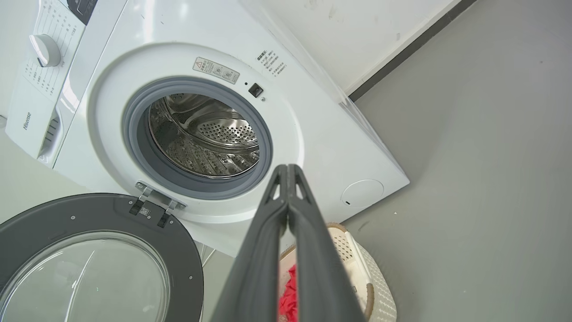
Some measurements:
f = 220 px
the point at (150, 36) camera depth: 36.9 centimeters.
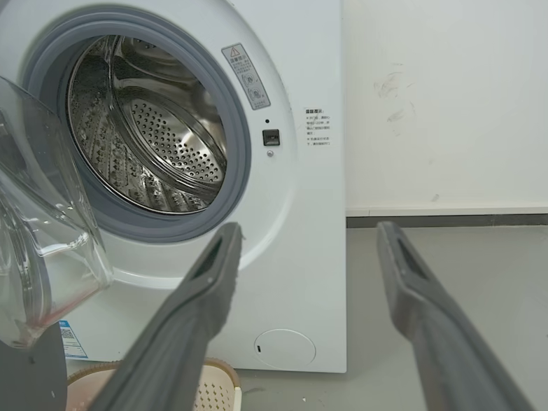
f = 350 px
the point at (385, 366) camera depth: 68.8 centimeters.
